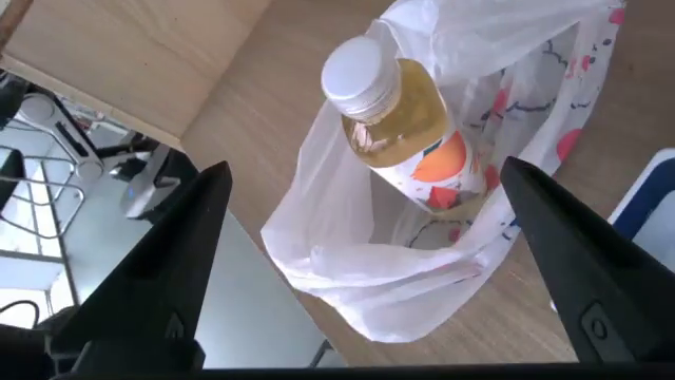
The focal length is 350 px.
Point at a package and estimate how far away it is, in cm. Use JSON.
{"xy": [394, 264], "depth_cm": 25.2}
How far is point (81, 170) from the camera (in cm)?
152.0
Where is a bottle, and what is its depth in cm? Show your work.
Location: (404, 135)
Edge pixels: (355, 152), (443, 100)
Size in pixels = √((443 − 355)² + (152 − 100)²) = 102 px
Real size ≈ 6.0 cm
Distance = focal length × real size ÷ size in pixels = 350 × 6.0 ÷ 102 = 20.6 cm
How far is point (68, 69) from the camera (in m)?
0.482
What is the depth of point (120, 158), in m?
1.628
